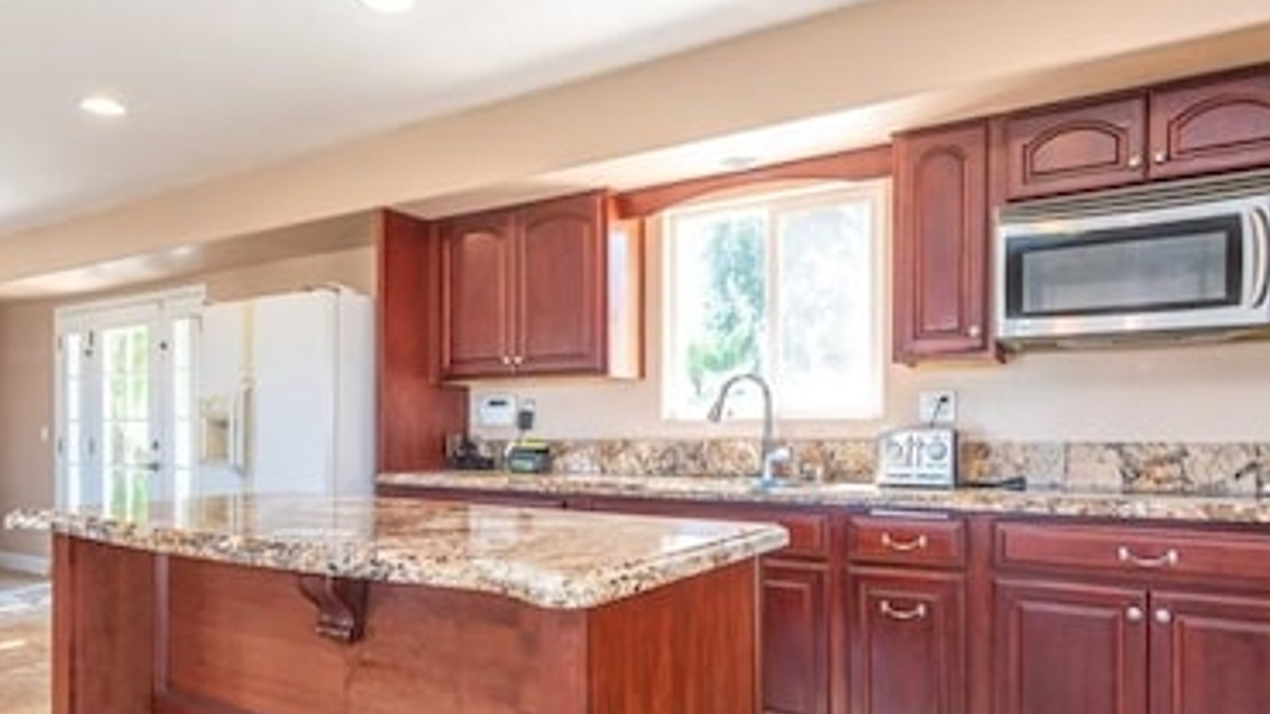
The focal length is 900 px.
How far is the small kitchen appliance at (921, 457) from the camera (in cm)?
311.5
